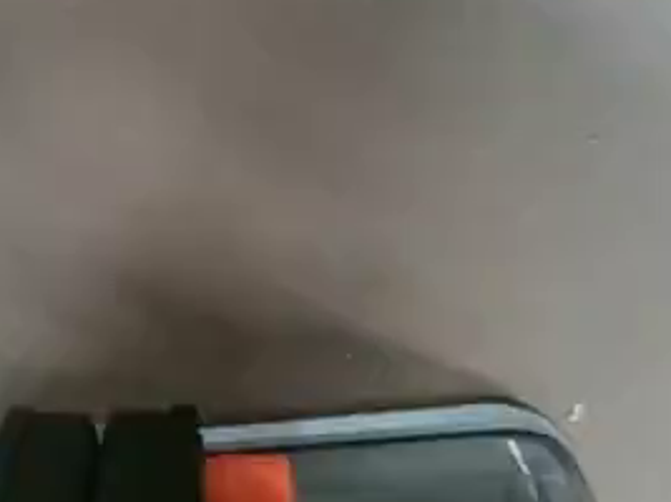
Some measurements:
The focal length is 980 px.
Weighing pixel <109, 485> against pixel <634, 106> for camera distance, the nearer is pixel <109, 485>.
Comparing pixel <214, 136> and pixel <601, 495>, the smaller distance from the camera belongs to pixel <214, 136>.
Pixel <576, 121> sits 16.6 cm from the camera.
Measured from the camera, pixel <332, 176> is 16.7 cm away.
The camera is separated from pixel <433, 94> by 16.0 cm.
